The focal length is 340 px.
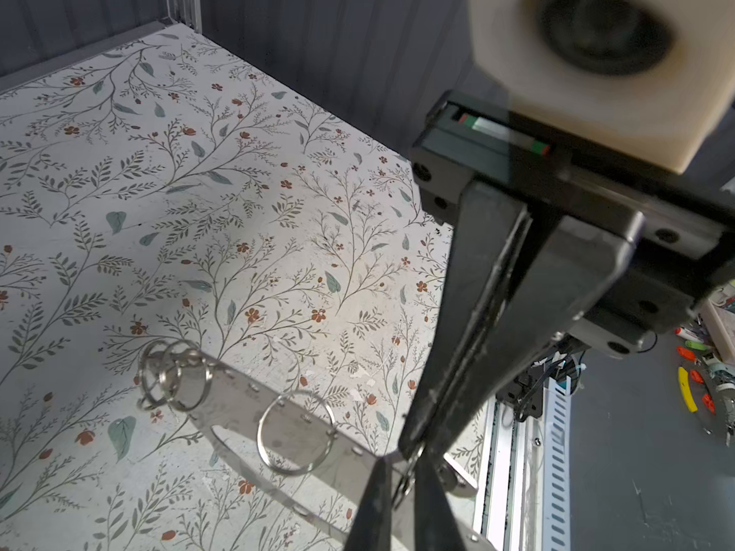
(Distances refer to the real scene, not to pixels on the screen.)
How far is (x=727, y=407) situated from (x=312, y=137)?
2.935ft

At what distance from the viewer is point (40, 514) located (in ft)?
0.932

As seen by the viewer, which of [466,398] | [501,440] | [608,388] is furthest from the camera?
[608,388]

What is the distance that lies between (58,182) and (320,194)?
30.1 cm

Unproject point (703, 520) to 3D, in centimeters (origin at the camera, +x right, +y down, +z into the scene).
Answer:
(48.7, 33.2, 44.2)

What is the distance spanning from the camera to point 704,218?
83 mm

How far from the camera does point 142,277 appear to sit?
39.9 centimetres

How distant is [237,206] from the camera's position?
485 mm

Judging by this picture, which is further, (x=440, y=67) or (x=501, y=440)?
(x=440, y=67)

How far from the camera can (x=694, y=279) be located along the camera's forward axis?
0.093 m

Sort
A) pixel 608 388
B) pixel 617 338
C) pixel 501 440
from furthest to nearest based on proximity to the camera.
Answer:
pixel 608 388 > pixel 501 440 > pixel 617 338

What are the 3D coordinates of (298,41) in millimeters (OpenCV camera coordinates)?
(-124, -405, 657)

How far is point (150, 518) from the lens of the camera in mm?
298

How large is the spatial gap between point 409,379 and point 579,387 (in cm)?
28.8

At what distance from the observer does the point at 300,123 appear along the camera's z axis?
61.7 centimetres

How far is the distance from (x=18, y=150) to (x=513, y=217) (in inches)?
22.22

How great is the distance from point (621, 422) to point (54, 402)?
2.260 ft

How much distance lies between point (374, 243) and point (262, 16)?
46.2 centimetres

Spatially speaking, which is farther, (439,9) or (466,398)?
(439,9)

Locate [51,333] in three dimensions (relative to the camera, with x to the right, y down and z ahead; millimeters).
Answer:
(-289, 51, 348)

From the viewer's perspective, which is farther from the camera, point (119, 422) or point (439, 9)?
point (439, 9)

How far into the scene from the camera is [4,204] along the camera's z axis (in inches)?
15.66

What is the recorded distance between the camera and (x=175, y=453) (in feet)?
1.067
